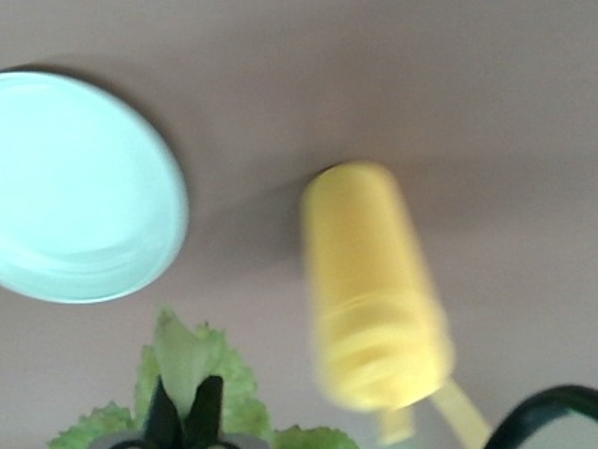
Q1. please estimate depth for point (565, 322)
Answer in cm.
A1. 51.1

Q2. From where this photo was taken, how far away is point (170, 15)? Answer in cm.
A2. 35.9

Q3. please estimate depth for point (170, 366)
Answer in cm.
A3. 15.6

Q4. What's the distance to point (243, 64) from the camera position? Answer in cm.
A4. 37.8

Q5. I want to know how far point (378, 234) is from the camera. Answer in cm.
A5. 35.2

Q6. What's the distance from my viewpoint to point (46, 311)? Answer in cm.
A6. 51.3

